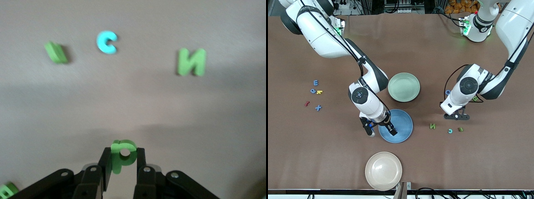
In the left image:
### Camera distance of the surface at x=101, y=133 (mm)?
220 mm

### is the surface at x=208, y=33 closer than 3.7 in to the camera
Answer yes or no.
No

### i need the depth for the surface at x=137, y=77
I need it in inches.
8.1 in

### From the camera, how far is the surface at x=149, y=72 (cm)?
20.4 cm

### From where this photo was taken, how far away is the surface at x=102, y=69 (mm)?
204 mm

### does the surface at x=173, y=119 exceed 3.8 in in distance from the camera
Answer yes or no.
Yes

